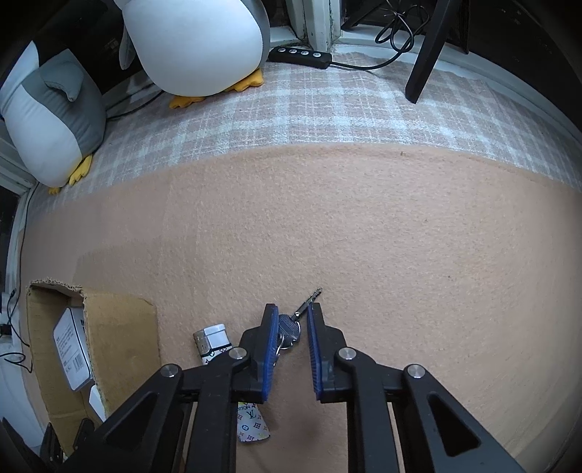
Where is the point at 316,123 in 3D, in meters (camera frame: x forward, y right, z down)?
(0.154, 0.019, -0.101)

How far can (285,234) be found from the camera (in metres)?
0.137

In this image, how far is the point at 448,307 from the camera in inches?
4.51

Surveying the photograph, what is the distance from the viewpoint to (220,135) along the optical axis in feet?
0.534

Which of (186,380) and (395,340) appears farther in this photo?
(395,340)

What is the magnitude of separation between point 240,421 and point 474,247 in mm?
192

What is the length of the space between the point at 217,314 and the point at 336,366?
0.283 ft

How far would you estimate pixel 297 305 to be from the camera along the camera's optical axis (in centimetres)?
12.8

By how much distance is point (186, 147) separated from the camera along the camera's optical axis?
166mm

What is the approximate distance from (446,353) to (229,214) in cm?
17.2

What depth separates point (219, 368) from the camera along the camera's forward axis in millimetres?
68

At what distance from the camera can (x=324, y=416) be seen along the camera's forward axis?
111mm

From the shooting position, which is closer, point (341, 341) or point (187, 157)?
point (341, 341)

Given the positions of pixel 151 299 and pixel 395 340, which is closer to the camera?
pixel 395 340

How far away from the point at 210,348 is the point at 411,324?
12.1 cm

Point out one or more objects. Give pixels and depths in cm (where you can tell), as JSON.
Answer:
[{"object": "lighter", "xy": [222, 349]}, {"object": "key", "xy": [291, 328], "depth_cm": 12.1}]

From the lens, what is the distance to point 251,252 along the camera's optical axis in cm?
13.7

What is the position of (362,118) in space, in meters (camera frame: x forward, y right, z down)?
(0.150, 0.056, -0.107)
